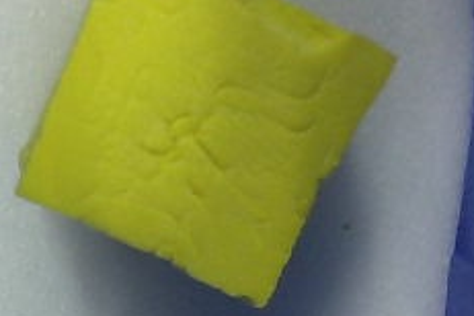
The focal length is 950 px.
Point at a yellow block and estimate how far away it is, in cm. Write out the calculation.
Location: (206, 105)
Edges: (72, 53), (322, 178)
Size in the image = sqrt((322 - 72)^2 + (178 - 53)^2) = 280 px
Physical size ≈ 5.7 cm
Depth = focal length * physical size / size in the image = 950 * 5.7 / 280 = 19.3 cm
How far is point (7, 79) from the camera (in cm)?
24.9
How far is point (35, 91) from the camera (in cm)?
25.0
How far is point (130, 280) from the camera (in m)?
0.263
